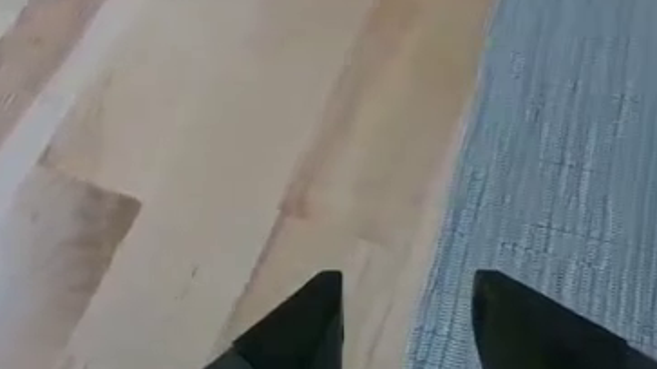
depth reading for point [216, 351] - 0.183 m
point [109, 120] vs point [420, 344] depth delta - 0.043 m
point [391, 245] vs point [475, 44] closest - point [391, 245]
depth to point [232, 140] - 0.213 m
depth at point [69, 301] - 0.194 m
